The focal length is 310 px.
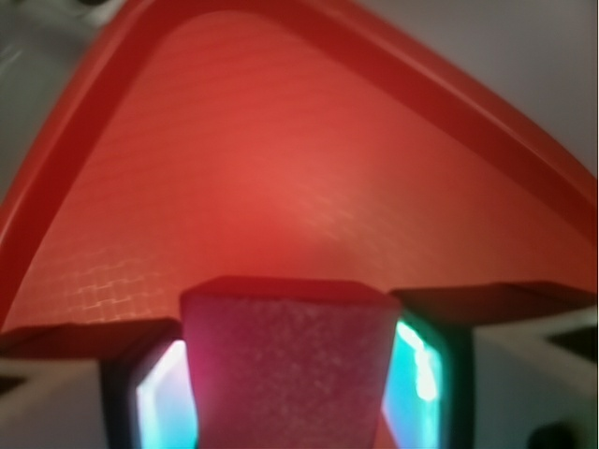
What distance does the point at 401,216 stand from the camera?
5.27 inches

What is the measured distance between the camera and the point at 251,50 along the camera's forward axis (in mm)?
134

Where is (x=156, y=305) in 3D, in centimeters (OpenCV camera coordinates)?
(-5.8, 3.5, 13.9)

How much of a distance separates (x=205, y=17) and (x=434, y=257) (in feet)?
0.490

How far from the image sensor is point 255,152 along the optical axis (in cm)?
13.5

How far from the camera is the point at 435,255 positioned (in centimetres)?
13.4

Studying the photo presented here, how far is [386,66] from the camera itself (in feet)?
0.412

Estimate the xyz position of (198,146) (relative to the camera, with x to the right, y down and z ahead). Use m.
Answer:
(-0.038, -0.037, 0.137)

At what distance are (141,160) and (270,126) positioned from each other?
6.0 centimetres

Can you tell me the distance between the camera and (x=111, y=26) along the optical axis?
126 mm

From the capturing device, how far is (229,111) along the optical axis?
135mm

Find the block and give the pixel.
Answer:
[285,375]

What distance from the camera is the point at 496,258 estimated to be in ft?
0.436

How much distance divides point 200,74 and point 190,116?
0.020 meters

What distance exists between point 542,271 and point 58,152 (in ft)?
0.740
